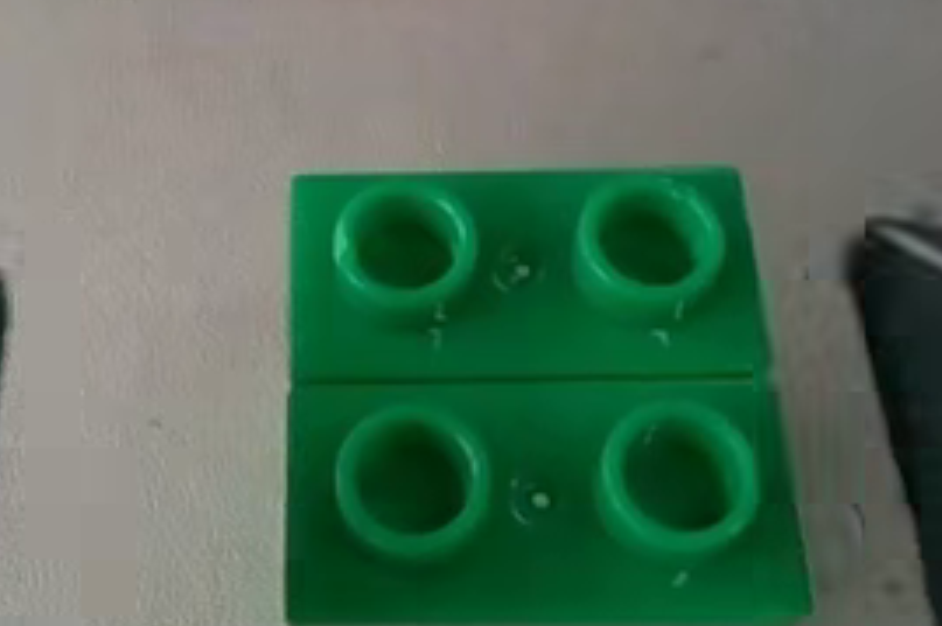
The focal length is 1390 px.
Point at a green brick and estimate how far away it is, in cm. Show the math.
Pixel: (537, 431)
Endpoints: (289, 449), (782, 440)
Size in the image = sqrt((782 - 289)^2 + (449 - 440)^2) = 493 px
True size: about 3.1 cm
Depth = focal length * true size / size in the image = 1390 * 3.1 / 493 = 8.7 cm
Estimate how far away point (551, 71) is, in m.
0.138
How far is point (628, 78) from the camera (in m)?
0.137
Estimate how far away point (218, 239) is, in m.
0.131
